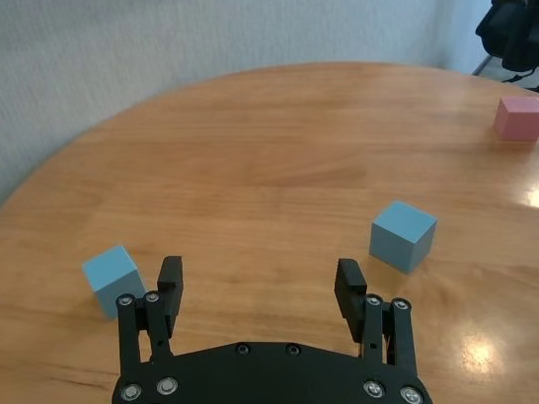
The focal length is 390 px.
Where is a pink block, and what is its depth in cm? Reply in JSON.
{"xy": [520, 117], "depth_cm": 34.5}
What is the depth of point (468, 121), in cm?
39.5
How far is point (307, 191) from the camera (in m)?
0.340
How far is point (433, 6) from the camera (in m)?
1.345
